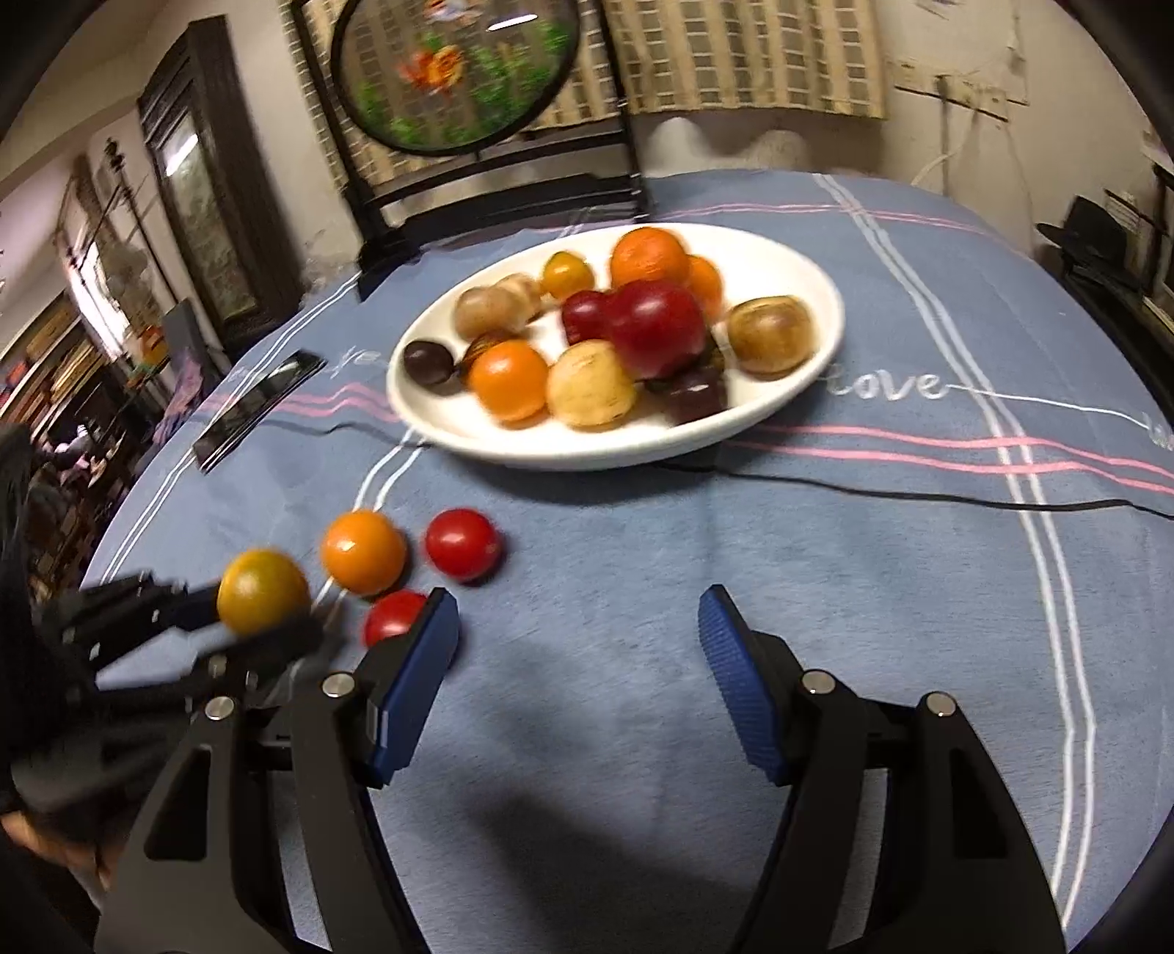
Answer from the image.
Input: how far away is the bright orange at pixel (507, 379) from the red tomato at pixel (462, 544)
Output: 79 mm
Input: Planning a pinch grasp on the bright orange at pixel (507, 379): how wide is it?
Output: 35 mm
Input: What's the distance between the red fruit at pixel (658, 326) and the white plate at pixel (756, 266)?
Output: 155 mm
Input: nearer the camera? the bright orange at pixel (507, 379) or the white plate at pixel (756, 266)
Output: the bright orange
